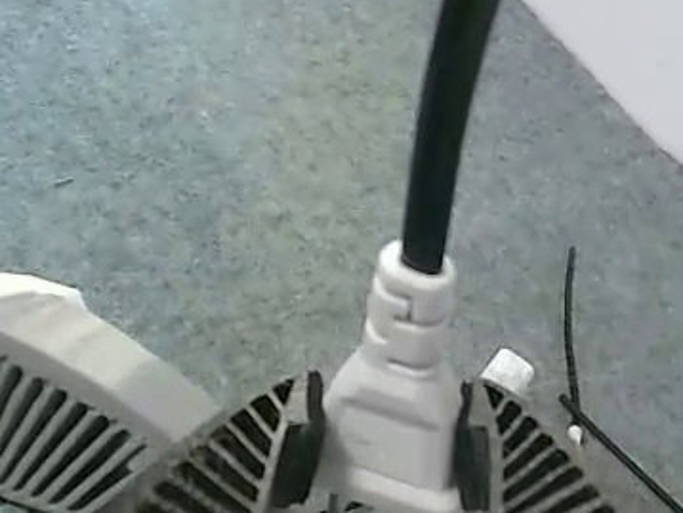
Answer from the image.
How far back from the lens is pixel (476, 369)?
About 46.0 cm.
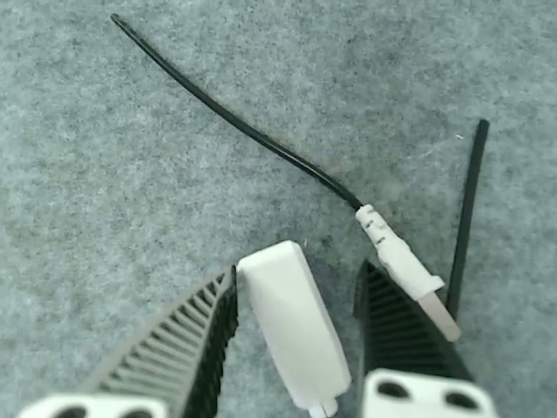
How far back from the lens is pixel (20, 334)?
About 14.4 cm.
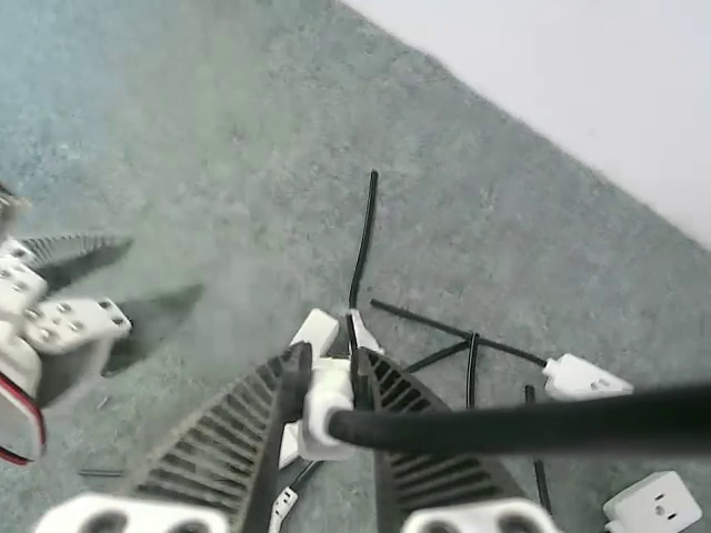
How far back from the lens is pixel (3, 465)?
About 30.0 cm.
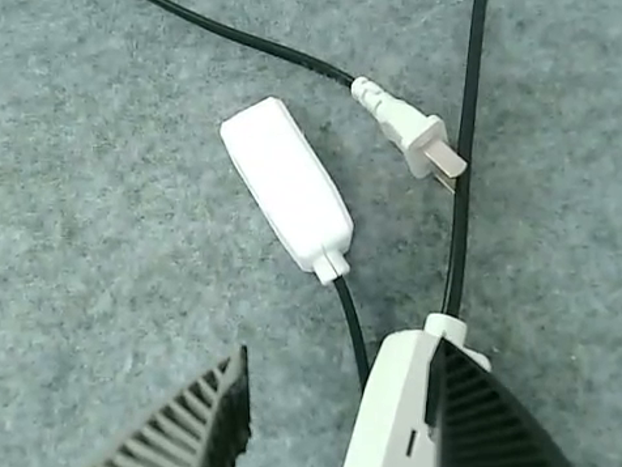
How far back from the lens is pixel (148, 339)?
About 18.9 cm.
